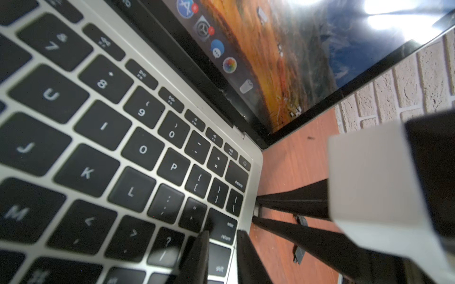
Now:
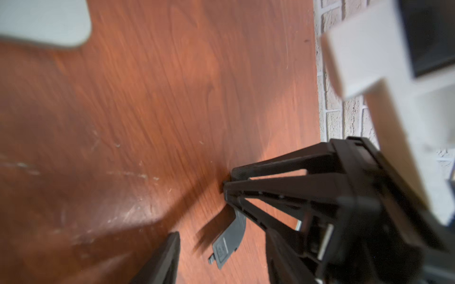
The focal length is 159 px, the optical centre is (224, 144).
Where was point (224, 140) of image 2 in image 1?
[293, 180]
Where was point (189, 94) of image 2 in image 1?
[279, 155]
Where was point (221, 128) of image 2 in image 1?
[291, 172]
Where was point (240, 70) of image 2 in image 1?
[295, 136]
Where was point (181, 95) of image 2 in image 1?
[276, 156]
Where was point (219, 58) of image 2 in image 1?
hidden
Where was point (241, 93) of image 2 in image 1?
[297, 149]
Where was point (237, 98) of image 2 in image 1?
[296, 153]
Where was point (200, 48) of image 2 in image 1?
hidden
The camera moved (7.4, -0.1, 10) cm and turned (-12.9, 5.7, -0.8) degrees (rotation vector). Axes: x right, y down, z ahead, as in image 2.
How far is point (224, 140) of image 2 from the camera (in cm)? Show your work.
In image 1: (293, 180)
Lens distortion: small
With the camera's turn undone = (293, 180) rotated by (12.9, -5.7, 0.8) degrees = (273, 144)
Shift in x = 273 - 224 = 49 px
Pixels from centre = 273 - 224 = 49 px
Depth = (focal length * move right - pixels from centre * move ahead) / shift = (159 * 7.4 - 49 * 10) / 49 = (1176.6 - 490) / 49 = 686.6 / 49 = 14.0 cm
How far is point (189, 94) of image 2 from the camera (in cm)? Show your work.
In image 1: (279, 155)
Lens distortion: small
With the camera's turn undone = (279, 155) rotated by (12.9, -5.7, 0.8) degrees = (262, 120)
Shift in x = 262 - 189 = 73 px
Pixels from centre = 262 - 224 = 38 px
Depth = (focal length * move right - pixels from centre * move ahead) / shift = (159 * 7.4 - 38 * 10) / 73 = (1176.6 - 380) / 73 = 796.6 / 73 = 10.9 cm
